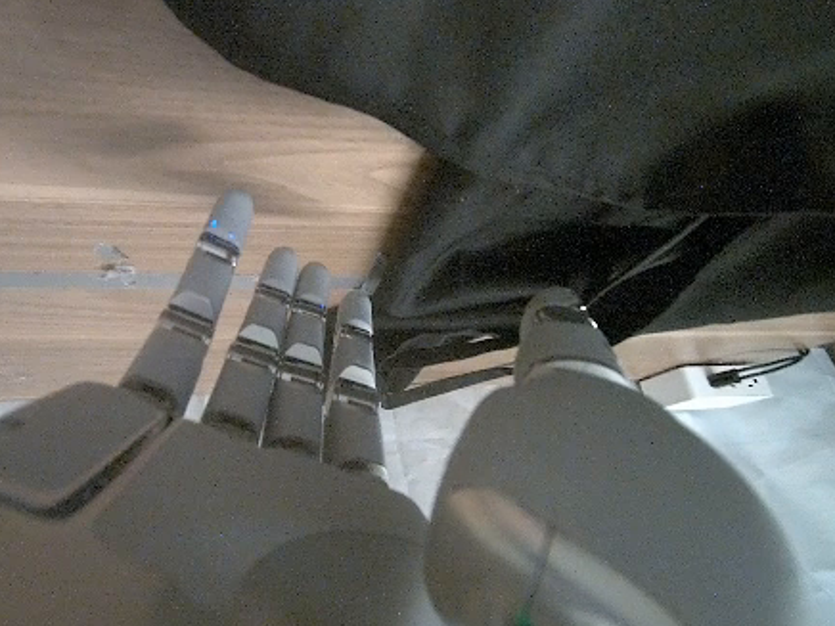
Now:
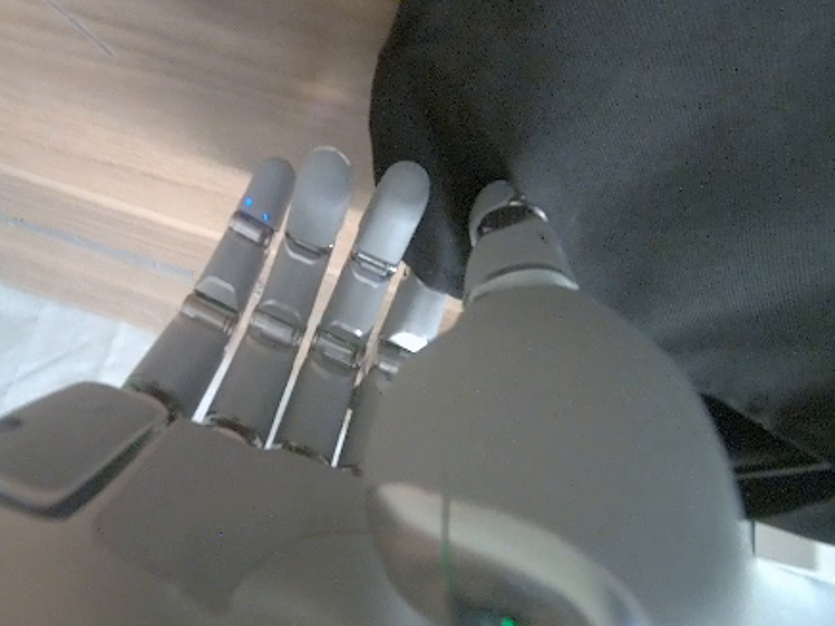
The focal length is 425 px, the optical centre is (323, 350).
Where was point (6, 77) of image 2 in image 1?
out of view
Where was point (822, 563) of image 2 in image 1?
[694, 388]
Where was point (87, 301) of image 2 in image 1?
out of view
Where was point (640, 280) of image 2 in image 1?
[490, 57]
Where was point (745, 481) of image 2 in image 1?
[628, 296]
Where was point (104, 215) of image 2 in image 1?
out of view
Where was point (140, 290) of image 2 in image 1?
out of view
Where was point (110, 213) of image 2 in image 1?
out of view
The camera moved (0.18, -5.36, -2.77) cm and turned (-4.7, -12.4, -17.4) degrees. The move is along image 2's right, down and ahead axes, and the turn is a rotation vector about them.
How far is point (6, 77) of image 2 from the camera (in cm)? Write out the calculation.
In image 1: out of view, so can't triangulate
Estimated depth ≈ 16.5 cm
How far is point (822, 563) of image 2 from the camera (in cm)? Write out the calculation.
In image 1: (694, 388)
Lens distortion: small, but non-square pixels can throw off triangulation
Estimated depth ≈ 49.6 cm
